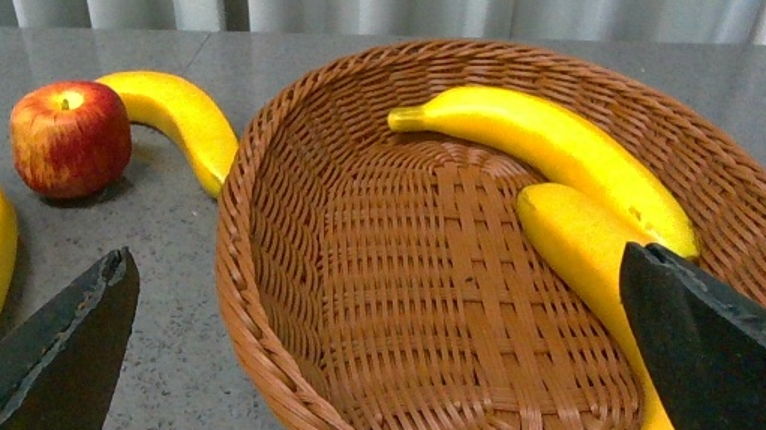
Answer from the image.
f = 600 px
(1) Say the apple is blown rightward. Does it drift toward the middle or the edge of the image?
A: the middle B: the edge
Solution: A
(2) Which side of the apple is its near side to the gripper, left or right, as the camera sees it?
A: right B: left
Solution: A
